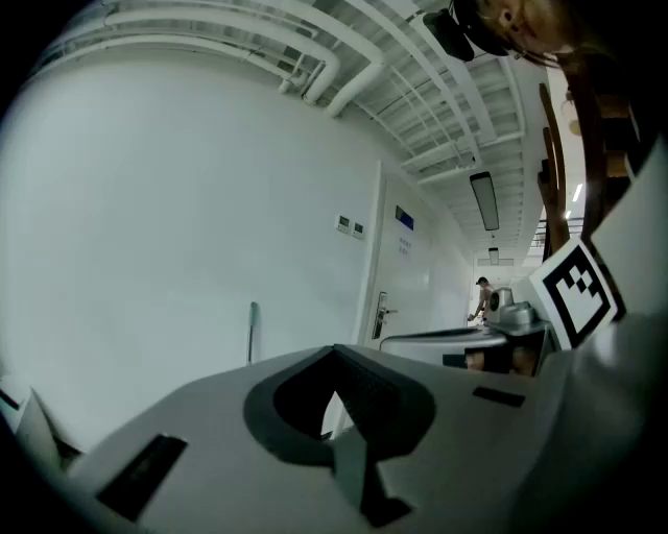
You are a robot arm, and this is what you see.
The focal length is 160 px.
The z-distance from the camera to the surface at [450, 218] is 209.2 cm.
The distance separating the surface at [431, 221] and the surface at [389, 287] is roughly 108.8 cm.
The distance between the lens and the surface at [258, 284] is 63.4 cm.
